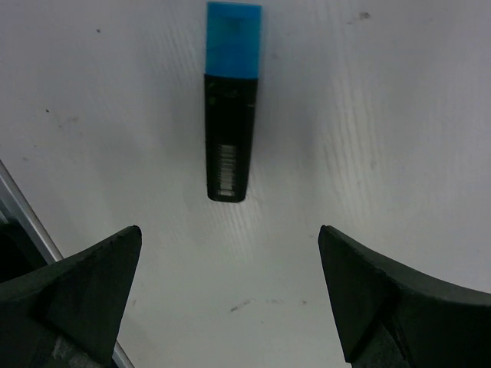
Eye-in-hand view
With 0.09 metres more along my pointing direction, would I still be short of the blue highlighter at <234, 23>?
no
To get my fingers lined up with the blue highlighter at <234, 23>, which way and how far do I move sideways (m)?
right: 0.001
